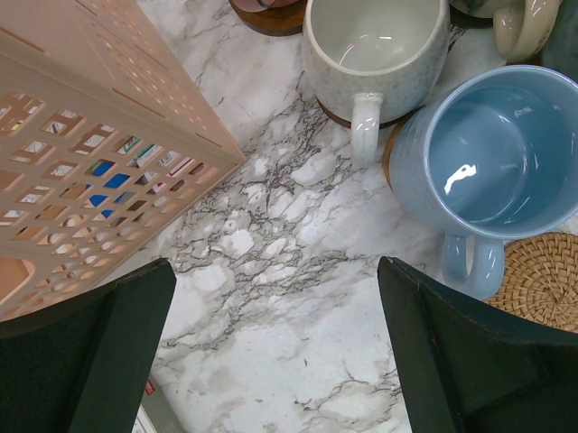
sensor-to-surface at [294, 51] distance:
30.6 cm.
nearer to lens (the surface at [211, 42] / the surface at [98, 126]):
The surface at [98, 126].
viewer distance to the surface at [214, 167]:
28.8 cm.
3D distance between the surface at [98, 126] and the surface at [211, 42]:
19.4 cm.
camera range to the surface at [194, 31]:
32.9 cm.
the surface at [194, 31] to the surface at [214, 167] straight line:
14.4 cm.
